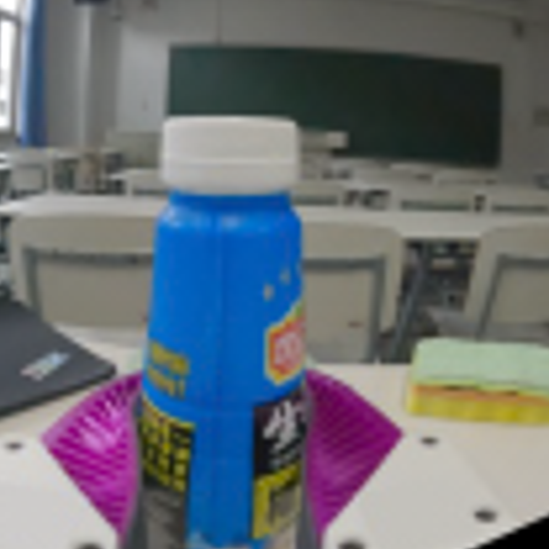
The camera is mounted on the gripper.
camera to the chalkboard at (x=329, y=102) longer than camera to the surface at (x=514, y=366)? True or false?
True
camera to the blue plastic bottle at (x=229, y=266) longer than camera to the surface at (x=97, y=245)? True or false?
False
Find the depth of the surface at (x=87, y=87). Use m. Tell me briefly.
The camera is 5.02 metres from the surface at (x=87, y=87).
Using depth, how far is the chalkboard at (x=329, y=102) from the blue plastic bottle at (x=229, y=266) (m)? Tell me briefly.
About 5.43 metres.
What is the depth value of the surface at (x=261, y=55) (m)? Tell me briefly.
Looks like 5.01 metres.
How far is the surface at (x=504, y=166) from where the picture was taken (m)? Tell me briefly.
The camera is 5.39 metres from the surface at (x=504, y=166).
